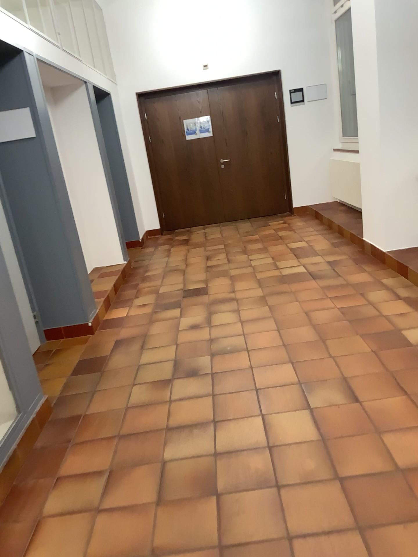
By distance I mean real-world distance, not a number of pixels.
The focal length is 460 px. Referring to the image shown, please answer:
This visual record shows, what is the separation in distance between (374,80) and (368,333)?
7.74 ft

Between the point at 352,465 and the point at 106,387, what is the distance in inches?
61.5

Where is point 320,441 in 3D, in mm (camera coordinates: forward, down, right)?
(2100, 769, 509)

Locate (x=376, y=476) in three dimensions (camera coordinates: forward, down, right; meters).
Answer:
(1.85, 0.82, 0.67)

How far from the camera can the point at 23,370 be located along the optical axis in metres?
2.45

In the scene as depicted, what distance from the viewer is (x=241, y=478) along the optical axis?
1.95 m

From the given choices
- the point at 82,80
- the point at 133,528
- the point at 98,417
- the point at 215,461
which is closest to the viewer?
the point at 133,528

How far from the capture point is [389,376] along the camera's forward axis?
2518mm

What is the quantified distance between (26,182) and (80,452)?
6.90 feet

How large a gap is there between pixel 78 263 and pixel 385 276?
2617 millimetres

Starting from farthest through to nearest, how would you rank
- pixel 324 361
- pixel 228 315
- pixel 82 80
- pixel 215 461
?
pixel 82 80
pixel 228 315
pixel 324 361
pixel 215 461

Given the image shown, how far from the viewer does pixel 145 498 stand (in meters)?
1.92

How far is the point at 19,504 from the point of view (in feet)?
6.52

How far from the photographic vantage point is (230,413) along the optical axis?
2.42 m

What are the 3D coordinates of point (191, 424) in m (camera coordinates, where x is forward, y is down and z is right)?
(2.38, 0.78, -0.08)

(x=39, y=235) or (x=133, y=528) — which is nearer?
(x=133, y=528)

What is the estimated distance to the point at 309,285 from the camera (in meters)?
4.11

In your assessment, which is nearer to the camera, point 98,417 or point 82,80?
point 98,417

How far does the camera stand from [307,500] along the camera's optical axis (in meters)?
1.78

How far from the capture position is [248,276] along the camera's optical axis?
4609 mm

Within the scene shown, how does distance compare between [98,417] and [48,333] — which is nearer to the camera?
[98,417]

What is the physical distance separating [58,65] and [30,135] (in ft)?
2.97

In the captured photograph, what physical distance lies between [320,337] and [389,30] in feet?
8.99
